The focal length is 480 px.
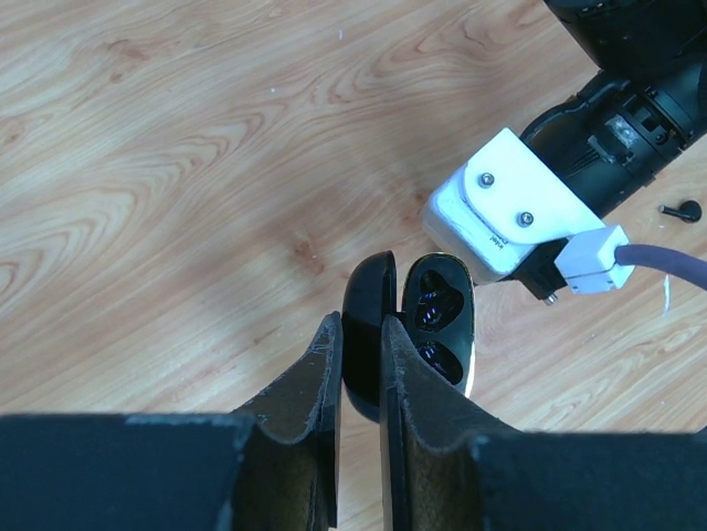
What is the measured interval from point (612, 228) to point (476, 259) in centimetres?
4.6

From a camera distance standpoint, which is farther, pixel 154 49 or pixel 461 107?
pixel 461 107

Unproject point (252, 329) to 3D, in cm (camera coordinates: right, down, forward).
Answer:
(-6.9, 4.4, 33.1)

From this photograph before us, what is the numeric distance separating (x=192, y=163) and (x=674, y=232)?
0.378 metres

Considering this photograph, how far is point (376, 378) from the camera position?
134 mm

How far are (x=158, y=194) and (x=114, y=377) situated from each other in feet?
0.410

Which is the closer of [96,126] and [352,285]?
[352,285]

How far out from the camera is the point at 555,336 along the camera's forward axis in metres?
0.362

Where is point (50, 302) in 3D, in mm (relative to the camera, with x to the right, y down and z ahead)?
(-196, 24, 313)

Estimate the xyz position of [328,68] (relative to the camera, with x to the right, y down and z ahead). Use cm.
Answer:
(-1.8, -14.1, 34.3)

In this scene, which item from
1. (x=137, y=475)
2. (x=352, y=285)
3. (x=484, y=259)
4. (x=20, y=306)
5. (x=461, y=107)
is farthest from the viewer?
(x=461, y=107)

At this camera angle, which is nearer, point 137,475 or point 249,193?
point 137,475

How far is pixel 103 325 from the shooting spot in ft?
1.042

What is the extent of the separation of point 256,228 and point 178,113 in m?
0.094

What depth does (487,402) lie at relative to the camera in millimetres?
353

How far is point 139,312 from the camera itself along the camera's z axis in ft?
1.053

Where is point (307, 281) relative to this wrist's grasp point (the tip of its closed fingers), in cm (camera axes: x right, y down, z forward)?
(-3.5, -0.8, 18.8)

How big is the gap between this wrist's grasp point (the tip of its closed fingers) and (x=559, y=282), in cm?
7.6

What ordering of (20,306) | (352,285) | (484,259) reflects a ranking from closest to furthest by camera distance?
1. (352,285)
2. (484,259)
3. (20,306)

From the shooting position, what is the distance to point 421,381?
3.75 inches

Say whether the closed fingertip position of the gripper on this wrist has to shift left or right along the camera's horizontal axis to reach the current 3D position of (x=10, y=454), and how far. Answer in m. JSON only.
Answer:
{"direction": "left", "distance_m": 0.027}

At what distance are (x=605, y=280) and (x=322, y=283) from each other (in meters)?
0.213

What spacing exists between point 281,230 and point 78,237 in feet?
0.430

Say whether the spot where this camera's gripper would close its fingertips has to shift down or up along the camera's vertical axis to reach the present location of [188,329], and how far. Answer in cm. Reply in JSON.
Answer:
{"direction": "down", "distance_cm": 2.4}

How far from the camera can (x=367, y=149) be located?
34.6 centimetres

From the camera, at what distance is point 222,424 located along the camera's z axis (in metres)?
0.035

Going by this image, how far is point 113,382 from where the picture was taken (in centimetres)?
31.7
